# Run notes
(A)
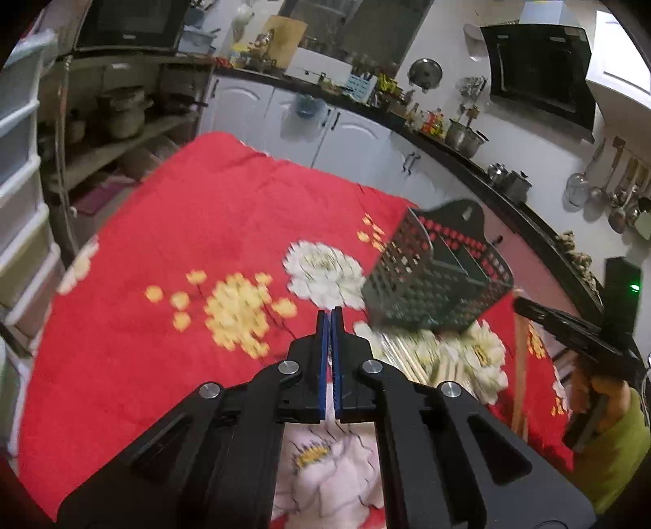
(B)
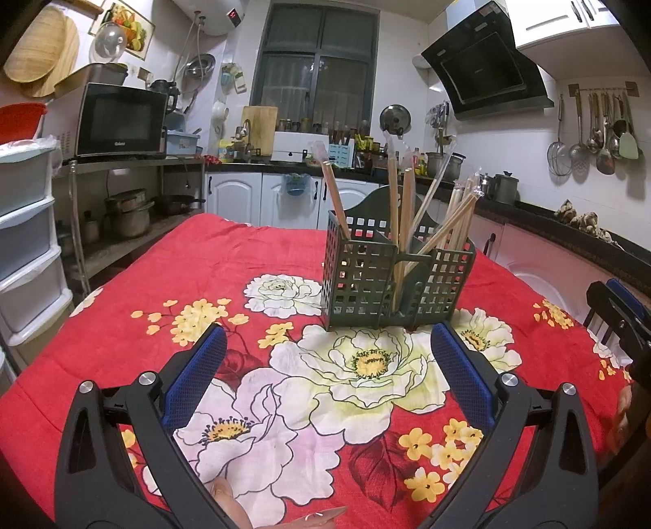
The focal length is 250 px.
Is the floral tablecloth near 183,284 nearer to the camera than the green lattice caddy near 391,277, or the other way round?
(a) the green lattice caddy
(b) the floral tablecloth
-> a
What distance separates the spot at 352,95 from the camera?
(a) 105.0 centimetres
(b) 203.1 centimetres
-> b
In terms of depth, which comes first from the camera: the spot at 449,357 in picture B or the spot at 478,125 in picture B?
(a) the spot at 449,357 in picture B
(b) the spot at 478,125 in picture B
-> a
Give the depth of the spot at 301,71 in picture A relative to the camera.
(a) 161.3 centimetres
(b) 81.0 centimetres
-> a
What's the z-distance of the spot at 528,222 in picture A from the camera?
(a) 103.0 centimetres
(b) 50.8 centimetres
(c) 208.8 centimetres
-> b
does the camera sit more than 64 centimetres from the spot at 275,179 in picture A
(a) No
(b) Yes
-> a
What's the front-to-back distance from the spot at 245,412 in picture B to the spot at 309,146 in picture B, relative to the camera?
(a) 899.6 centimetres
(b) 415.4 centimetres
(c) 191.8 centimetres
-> c
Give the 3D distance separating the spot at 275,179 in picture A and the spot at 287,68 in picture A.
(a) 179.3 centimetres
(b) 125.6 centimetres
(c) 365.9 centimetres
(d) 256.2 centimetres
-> a
